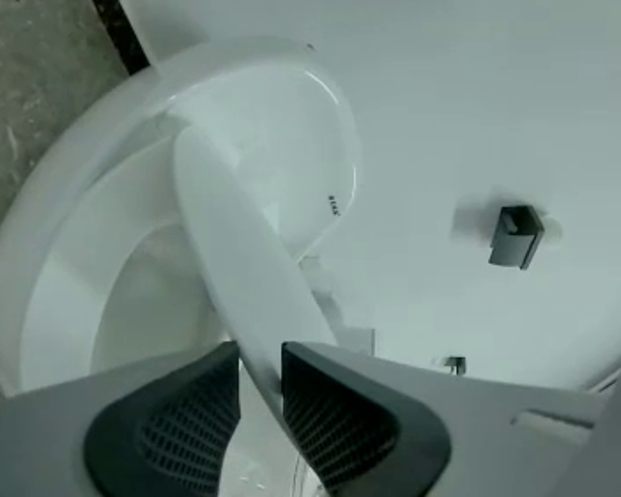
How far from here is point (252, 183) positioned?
17.41 inches

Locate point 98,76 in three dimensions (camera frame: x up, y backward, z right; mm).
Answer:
(467, -498, -573)

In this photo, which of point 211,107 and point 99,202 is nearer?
point 99,202

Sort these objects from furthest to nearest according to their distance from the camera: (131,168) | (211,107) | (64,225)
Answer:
(211,107), (131,168), (64,225)

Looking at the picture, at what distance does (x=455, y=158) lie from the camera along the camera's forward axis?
671 mm

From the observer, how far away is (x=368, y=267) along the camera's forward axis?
106.4cm

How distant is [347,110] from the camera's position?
1.206 ft

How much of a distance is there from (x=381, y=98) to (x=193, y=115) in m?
0.485

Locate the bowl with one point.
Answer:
(29,280)

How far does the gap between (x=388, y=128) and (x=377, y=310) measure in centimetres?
88.6

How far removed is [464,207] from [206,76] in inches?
31.60

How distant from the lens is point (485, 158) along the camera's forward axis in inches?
25.74

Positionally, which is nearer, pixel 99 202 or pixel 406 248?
pixel 99 202

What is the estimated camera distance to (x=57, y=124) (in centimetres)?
42.1

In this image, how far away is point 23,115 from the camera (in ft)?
1.109

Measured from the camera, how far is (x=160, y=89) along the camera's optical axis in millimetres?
224

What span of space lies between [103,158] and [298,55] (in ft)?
0.851

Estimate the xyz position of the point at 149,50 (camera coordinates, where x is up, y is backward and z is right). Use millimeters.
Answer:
(554, -537, -437)
